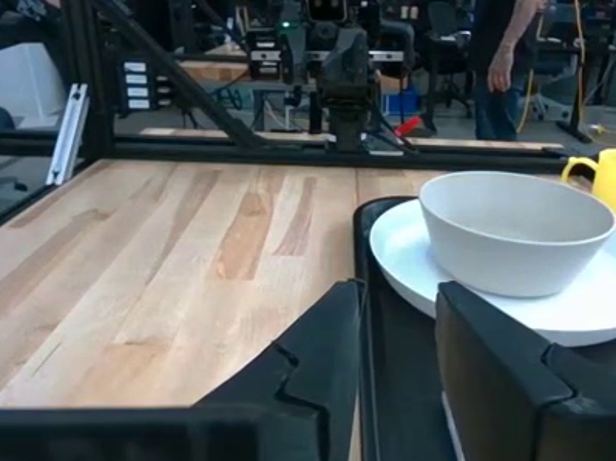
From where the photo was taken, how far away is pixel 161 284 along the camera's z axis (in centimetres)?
44.3

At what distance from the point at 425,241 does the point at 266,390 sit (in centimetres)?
44.3

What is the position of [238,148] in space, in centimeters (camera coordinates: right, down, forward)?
(-10.1, -12.2, 76.0)

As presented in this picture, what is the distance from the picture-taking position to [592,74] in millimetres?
4089

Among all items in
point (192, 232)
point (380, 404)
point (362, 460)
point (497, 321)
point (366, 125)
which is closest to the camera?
point (497, 321)

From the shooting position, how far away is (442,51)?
3736mm

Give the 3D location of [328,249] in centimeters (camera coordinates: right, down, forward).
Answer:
(2.2, 1.8, 50.4)

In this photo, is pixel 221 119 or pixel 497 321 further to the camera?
pixel 221 119

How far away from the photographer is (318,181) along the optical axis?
68.4cm

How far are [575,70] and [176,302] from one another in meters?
4.663

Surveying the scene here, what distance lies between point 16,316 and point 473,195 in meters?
0.412

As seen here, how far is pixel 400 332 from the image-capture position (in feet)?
1.226

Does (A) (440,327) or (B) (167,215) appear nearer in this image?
(A) (440,327)

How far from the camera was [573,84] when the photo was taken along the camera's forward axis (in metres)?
4.240

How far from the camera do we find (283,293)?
0.428 m

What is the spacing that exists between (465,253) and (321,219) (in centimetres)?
21.0

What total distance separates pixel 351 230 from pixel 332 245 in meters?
0.041

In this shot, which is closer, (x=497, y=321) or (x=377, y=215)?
(x=497, y=321)

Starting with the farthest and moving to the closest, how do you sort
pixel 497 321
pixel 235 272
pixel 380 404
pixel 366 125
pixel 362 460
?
pixel 366 125 → pixel 235 272 → pixel 380 404 → pixel 362 460 → pixel 497 321

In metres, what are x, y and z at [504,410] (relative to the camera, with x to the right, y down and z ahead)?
(0.028, 0.026, 0.069)

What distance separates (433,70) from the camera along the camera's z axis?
377.5 cm

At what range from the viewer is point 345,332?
0.080 meters

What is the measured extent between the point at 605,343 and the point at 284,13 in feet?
1.451
